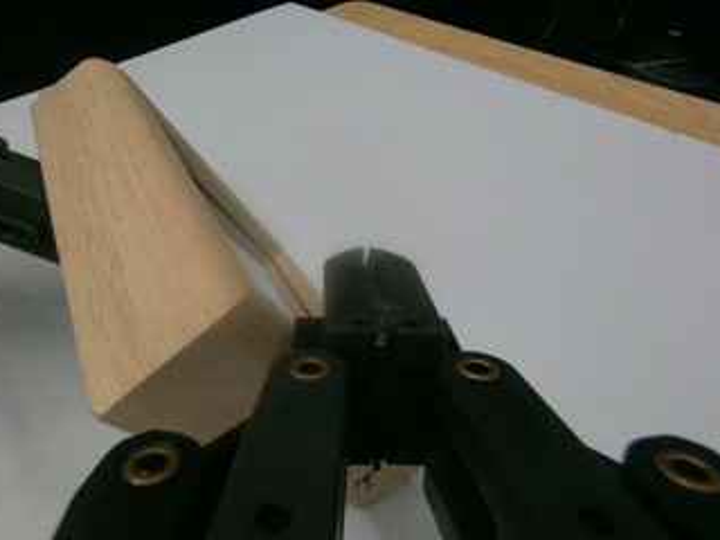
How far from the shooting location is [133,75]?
41.6cm

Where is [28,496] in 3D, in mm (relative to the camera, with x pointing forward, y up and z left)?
(166, -82, 121)

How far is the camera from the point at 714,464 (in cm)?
5.8

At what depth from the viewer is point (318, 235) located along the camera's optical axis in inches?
10.35

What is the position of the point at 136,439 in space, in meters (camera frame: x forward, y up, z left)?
(0.057, -0.021, 0.027)

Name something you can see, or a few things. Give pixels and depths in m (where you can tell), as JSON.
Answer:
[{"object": "block", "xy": [138, 246], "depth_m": 0.087}, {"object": "thin strip", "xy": [275, 264]}]

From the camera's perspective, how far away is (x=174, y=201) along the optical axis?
8.9 cm

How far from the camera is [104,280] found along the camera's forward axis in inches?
3.36

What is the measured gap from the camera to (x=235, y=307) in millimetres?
75

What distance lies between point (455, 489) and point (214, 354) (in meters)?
0.040

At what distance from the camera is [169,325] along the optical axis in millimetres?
75

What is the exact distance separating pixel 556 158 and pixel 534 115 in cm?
5.2

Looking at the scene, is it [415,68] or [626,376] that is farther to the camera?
[415,68]

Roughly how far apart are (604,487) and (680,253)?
236mm

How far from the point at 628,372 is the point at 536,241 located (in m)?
0.078

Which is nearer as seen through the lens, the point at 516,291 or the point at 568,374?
the point at 568,374

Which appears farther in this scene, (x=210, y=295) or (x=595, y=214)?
(x=595, y=214)

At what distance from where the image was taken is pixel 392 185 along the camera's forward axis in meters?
0.291
